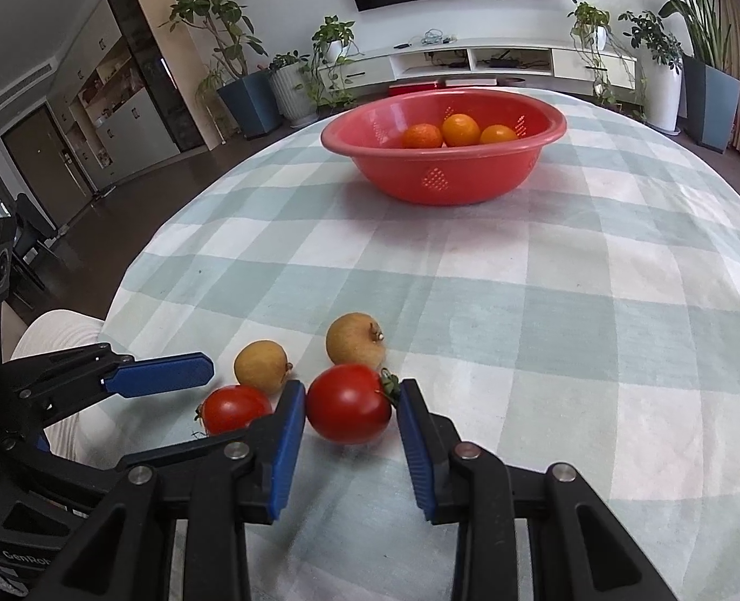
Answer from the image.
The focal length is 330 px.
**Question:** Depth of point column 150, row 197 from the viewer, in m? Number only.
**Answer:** 2.347

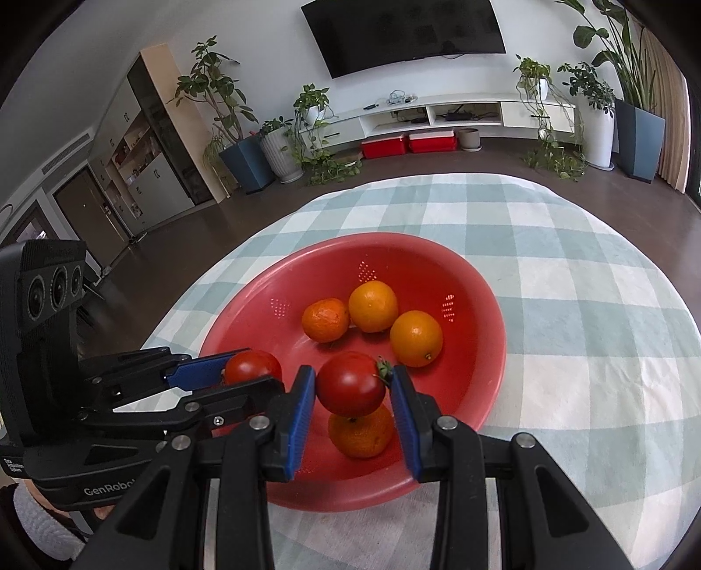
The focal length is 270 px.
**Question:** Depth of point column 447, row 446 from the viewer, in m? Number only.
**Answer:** 0.071

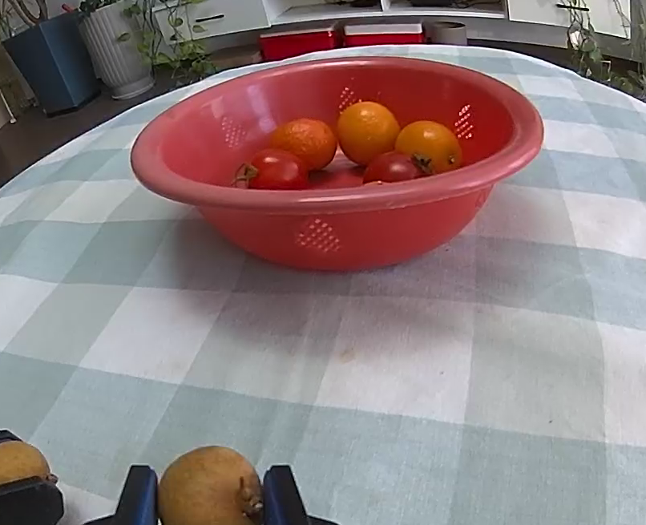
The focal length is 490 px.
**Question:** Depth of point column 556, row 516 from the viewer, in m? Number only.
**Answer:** 0.124

